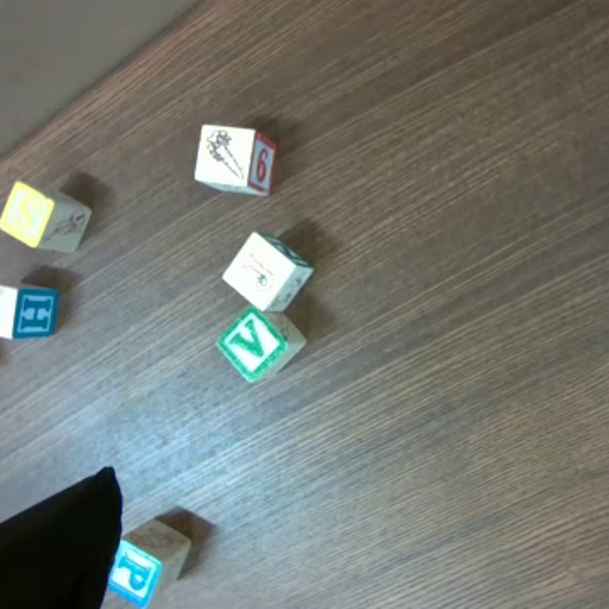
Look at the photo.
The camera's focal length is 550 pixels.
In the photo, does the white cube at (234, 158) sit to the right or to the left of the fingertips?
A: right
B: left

B

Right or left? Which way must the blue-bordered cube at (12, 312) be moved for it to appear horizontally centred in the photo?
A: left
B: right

B

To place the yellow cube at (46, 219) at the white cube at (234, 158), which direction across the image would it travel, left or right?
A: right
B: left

A

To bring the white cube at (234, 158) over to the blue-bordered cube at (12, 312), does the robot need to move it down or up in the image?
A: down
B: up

A

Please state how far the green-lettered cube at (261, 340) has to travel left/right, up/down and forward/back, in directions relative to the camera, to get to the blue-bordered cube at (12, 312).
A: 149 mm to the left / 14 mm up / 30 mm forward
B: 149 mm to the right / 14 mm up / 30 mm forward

A

